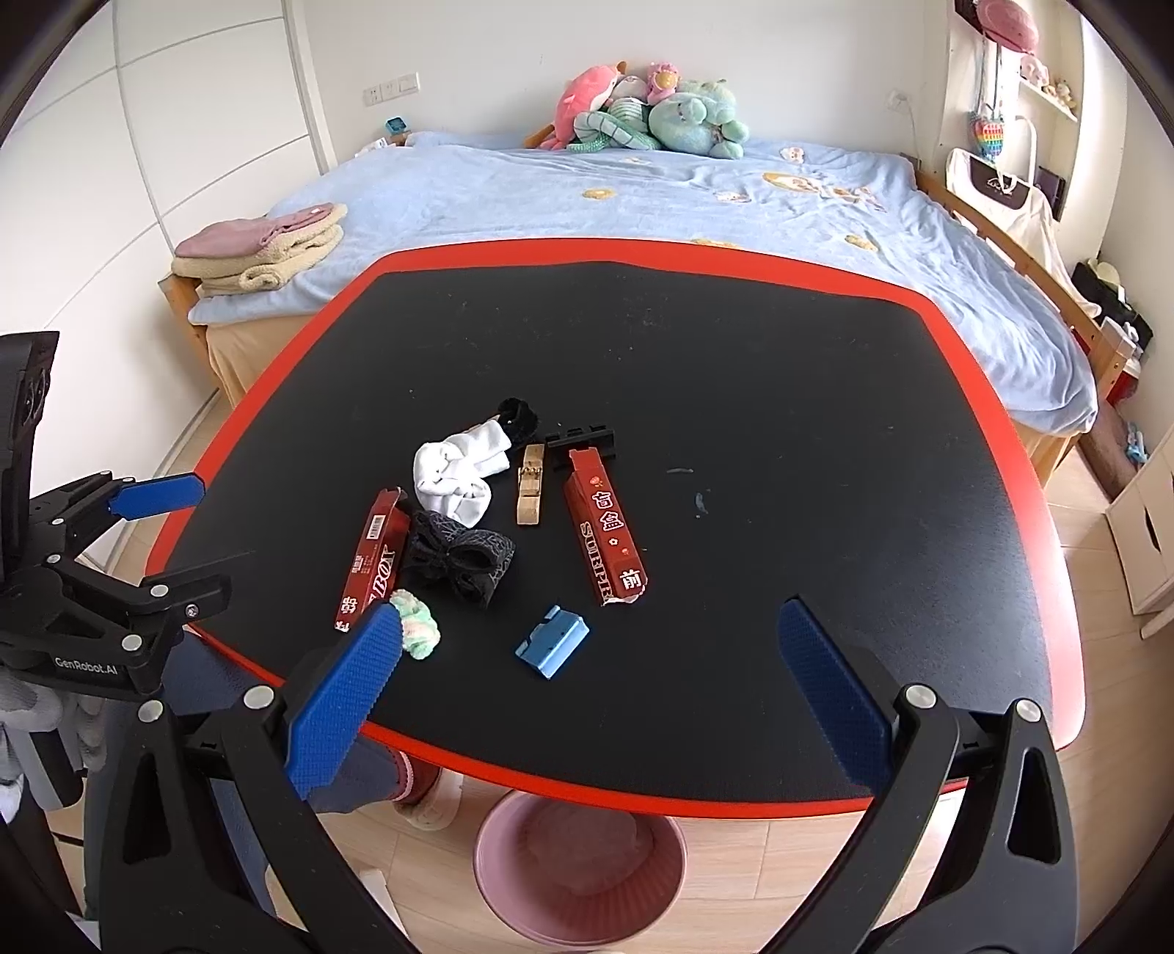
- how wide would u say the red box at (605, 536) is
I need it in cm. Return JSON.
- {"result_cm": 2.6}
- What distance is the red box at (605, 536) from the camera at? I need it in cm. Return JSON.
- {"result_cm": 22.4}
